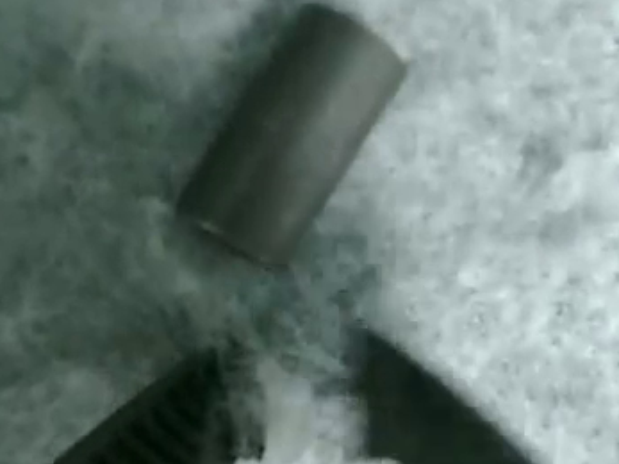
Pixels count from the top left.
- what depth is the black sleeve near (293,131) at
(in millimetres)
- 108 millimetres
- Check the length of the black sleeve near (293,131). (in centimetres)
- 3.5 centimetres
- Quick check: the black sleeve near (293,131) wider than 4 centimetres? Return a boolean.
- false
